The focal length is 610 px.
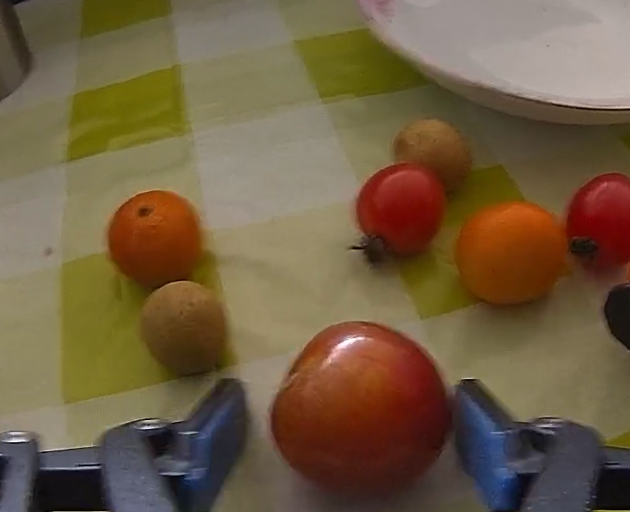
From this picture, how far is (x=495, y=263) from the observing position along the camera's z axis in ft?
0.562

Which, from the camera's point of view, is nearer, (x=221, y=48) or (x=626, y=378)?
(x=626, y=378)

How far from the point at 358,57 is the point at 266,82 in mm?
47

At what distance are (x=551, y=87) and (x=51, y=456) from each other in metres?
0.236

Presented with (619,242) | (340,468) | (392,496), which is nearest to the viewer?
(340,468)

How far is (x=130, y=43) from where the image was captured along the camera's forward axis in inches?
12.02

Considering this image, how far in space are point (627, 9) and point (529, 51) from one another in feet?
0.249

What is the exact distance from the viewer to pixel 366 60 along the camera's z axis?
27.6 centimetres

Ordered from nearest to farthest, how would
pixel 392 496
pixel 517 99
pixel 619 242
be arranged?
pixel 392 496, pixel 619 242, pixel 517 99

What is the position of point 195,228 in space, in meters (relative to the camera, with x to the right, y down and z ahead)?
(-0.039, -0.009, 0.195)

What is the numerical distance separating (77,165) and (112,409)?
118 millimetres

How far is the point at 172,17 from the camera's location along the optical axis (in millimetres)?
318

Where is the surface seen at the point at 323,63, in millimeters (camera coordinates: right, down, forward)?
(3, -90, 277)

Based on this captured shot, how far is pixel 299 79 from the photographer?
26.9 cm

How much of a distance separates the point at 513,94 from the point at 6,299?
19.2 centimetres

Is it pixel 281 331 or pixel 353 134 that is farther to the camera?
pixel 353 134

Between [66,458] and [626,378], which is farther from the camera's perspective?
[626,378]

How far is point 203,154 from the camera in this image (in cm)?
24.1

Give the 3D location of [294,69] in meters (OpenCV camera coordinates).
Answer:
(-0.010, -0.087, 0.276)

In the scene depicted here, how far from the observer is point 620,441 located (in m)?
0.151

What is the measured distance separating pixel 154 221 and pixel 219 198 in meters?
0.042

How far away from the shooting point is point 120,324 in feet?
0.622

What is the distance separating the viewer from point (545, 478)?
0.271ft
